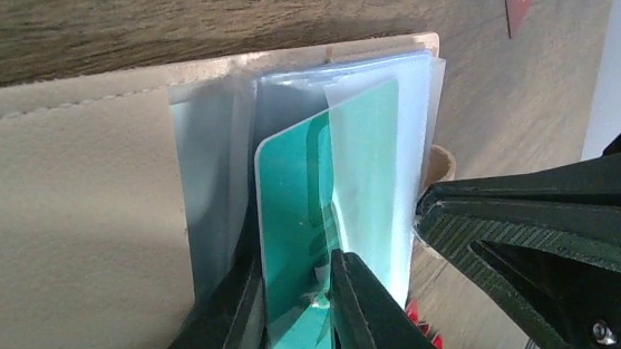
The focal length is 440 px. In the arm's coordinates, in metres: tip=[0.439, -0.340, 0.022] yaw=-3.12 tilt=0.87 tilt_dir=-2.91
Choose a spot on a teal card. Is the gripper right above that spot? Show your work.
Teal card: at (326, 172)
Spot straight below the gripper: (299, 278)
Gap right in the image ≈ 0.006 m
Gap up in the image ≈ 0.024 m
Image right, in the arm's axes = (cos(yaw), sin(yaw)) = (cos(-3.12), sin(-3.12)) = (-1.000, -0.022)
Image up, in the arm's axes = (-sin(yaw), cos(yaw)) = (0.022, -1.000)
Move = gap right * image right + gap up * image up = 0.006 * (-1.000, -0.022) + 0.024 * (0.022, -1.000) = (-0.005, -0.024) m
Target = tip + move = (0.439, -0.340) + (-0.005, -0.024) = (0.434, -0.364) m
Distance to move = sqrt((-0.005)^2 + (-0.024)^2) = 0.025 m
Lined up (within 0.02 m)? 0.025 >= 0.02, so no
